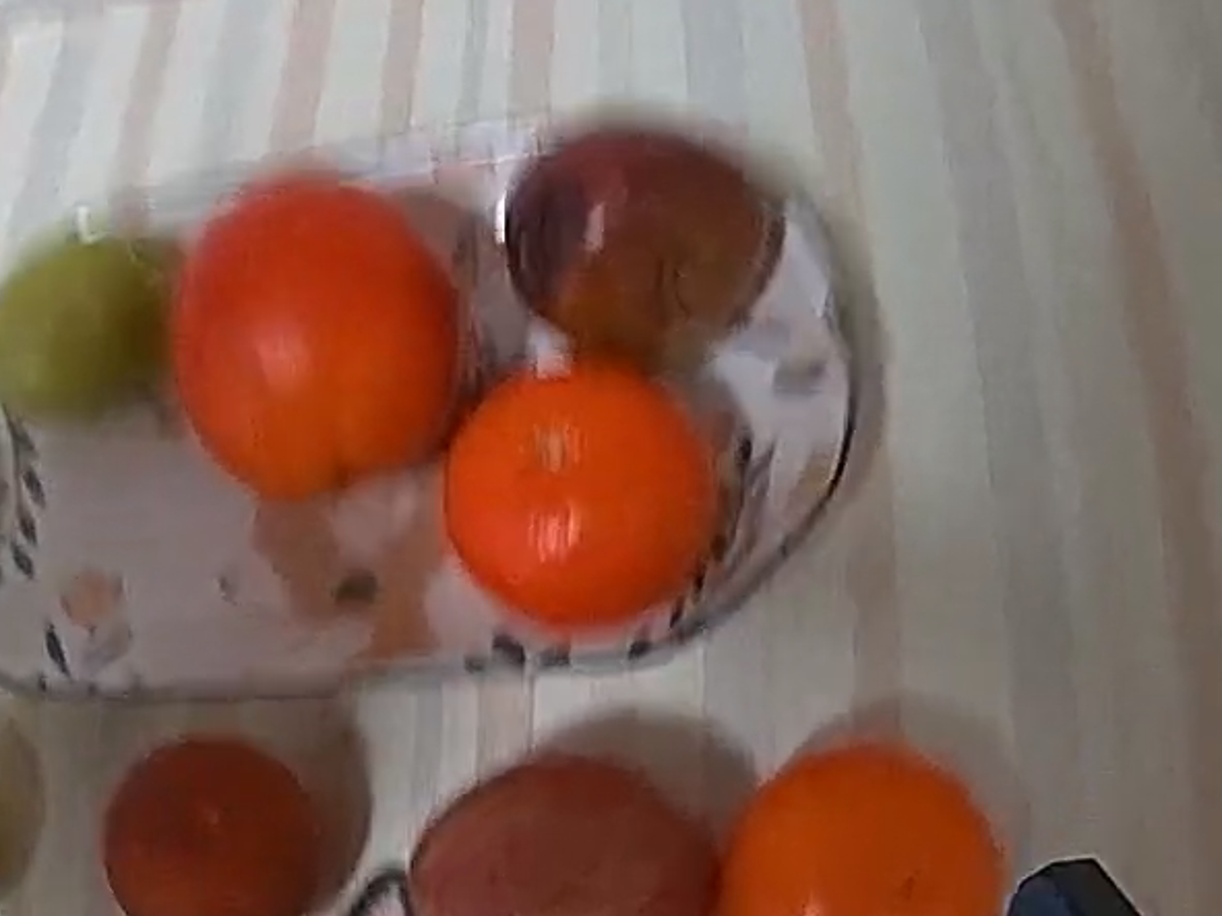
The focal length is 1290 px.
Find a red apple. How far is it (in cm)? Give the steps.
Location: (639, 240)
Edge pixels: (504, 214), (773, 274)
Size in the image = sqrt((773 - 504)^2 + (274 - 214)^2) = 276 px
Physical size: about 6.8 cm
Distance = focal length * physical size / size in the image = 1290 * 6.8 / 276 = 31.8 cm
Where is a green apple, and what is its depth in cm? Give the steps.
Location: (75, 329)
Edge pixels: (69, 424), (81, 225)
Size in the image = sqrt((81 - 69)^2 + (424 - 225)^2) = 199 px
Physical size: about 5.7 cm
Distance = focal length * physical size / size in the image = 1290 * 5.7 / 199 = 36.9 cm
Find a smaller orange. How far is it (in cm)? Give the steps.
Location: (577, 499)
Edge pixels: (473, 410), (696, 582)
Size in the image = sqrt((696 - 473)^2 + (582 - 410)^2) = 282 px
Physical size: about 6.4 cm
Distance = focal length * physical size / size in the image = 1290 * 6.4 / 282 = 29.3 cm
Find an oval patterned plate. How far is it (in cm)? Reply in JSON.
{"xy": [9, 536], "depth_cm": 37.1}
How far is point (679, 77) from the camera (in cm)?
38.4
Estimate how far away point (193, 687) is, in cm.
32.6
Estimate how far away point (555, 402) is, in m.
0.289
